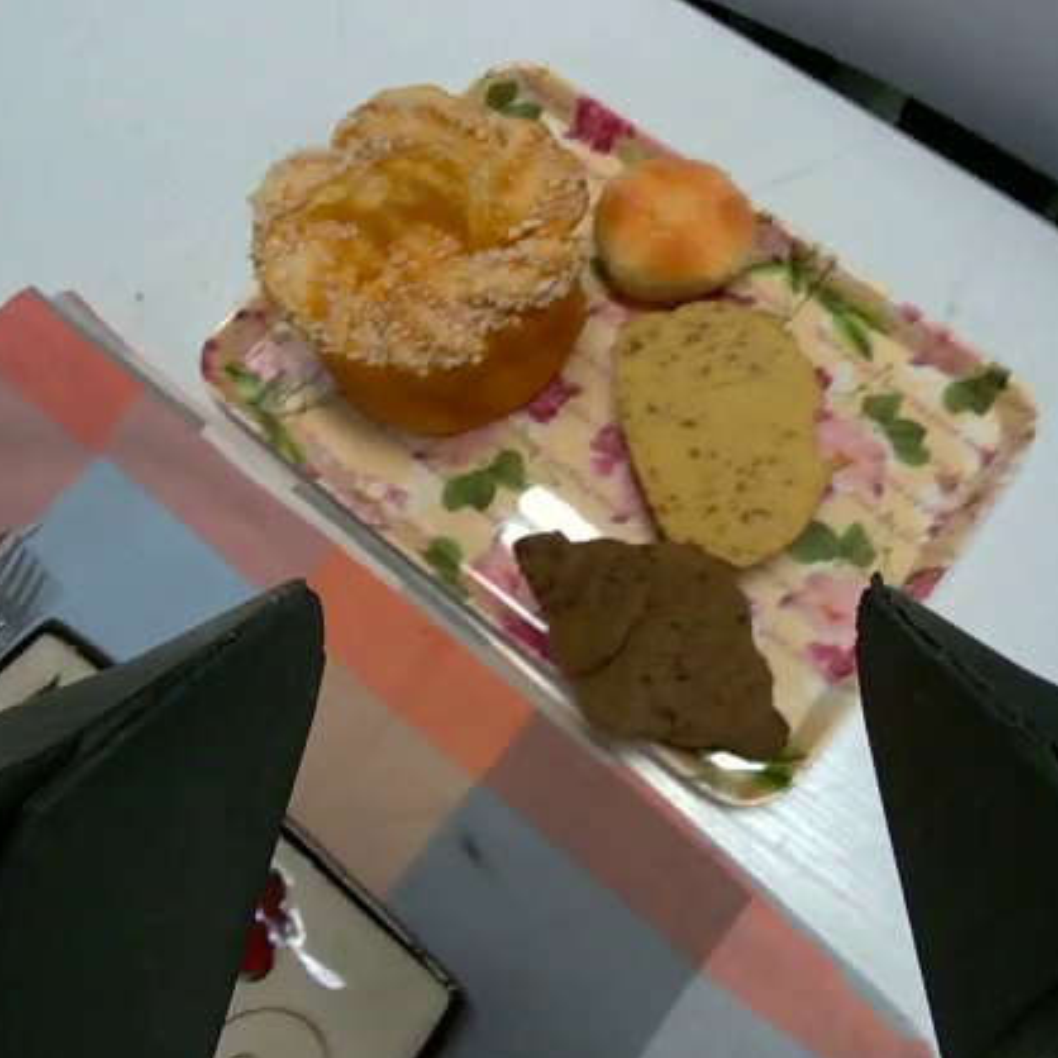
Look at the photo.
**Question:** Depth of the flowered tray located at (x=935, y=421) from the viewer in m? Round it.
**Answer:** 0.42m.

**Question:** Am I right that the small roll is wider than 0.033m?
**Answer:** Yes.

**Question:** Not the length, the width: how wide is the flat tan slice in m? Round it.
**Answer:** 0.08m.

